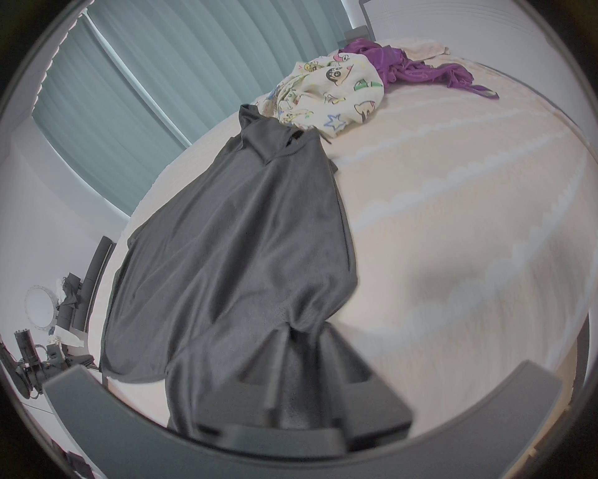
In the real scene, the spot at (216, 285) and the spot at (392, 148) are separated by 21.0 cm, point to point.
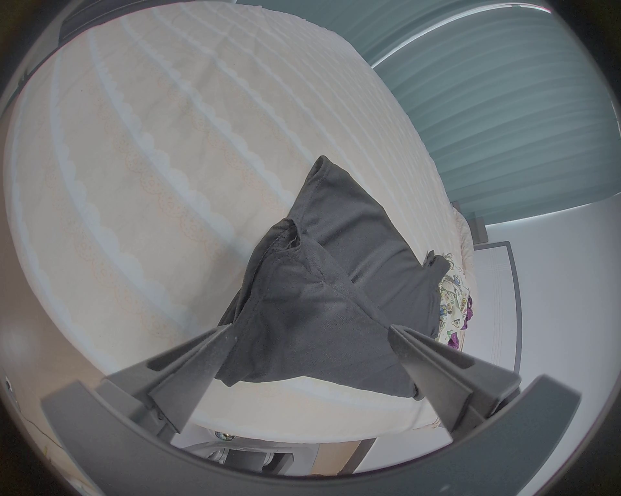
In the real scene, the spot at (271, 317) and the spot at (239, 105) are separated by 24.6 cm, point to point.
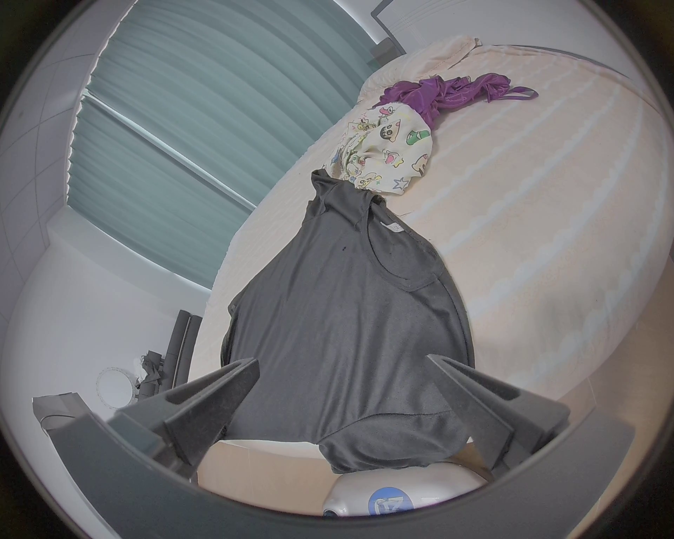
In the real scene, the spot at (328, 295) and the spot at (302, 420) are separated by 18.9 cm, point to point.
